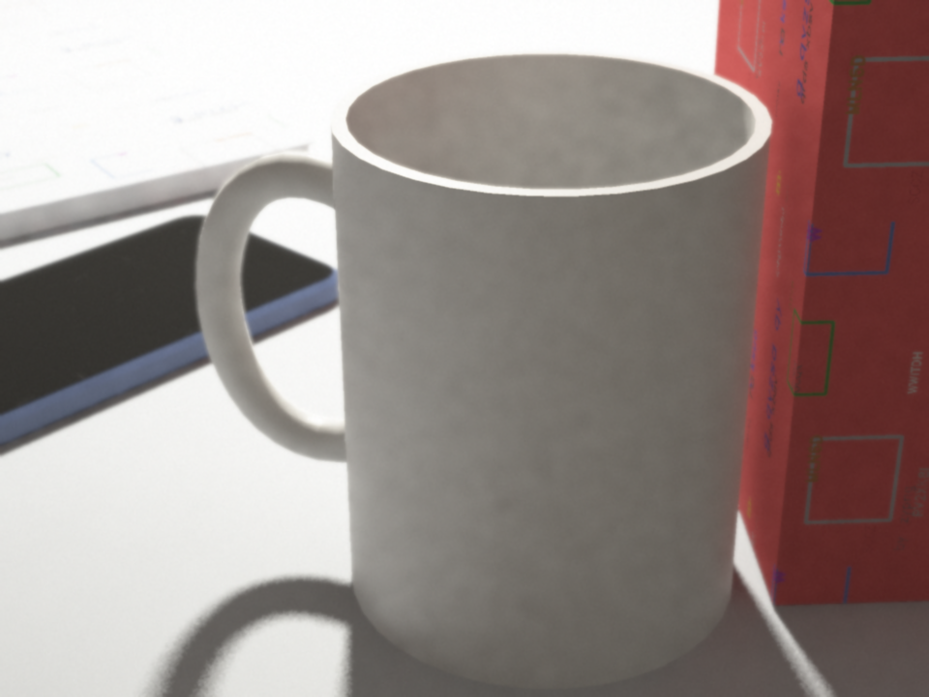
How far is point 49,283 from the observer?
1.570 feet

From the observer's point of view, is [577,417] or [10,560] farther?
[10,560]

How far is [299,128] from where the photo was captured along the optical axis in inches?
24.57

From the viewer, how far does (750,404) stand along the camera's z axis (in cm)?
36.4

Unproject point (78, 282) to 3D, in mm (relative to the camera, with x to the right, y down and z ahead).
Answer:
(-116, -20, 479)

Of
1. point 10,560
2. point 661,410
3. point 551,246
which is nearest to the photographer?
point 551,246

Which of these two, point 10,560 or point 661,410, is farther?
point 10,560

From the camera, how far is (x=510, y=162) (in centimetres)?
35.8

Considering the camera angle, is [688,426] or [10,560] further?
[10,560]

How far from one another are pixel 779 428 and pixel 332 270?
0.618 feet

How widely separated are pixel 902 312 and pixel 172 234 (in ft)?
0.879

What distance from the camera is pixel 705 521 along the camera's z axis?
1.053 ft

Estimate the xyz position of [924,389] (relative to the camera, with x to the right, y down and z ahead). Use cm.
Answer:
(9.3, 0.8, 32.3)

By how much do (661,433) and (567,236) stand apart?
47mm

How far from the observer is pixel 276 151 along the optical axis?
57.0 centimetres

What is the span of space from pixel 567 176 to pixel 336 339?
0.409 ft

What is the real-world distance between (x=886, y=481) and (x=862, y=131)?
79mm

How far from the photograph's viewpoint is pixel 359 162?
0.291 m

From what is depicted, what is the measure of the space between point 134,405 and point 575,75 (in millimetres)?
158

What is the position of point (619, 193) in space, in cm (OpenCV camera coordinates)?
(2.7, -2.7, 27.5)

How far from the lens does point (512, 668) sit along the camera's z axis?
1.055 ft

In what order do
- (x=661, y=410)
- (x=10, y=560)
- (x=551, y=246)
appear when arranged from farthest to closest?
(x=10, y=560) → (x=661, y=410) → (x=551, y=246)

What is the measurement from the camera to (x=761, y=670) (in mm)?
328
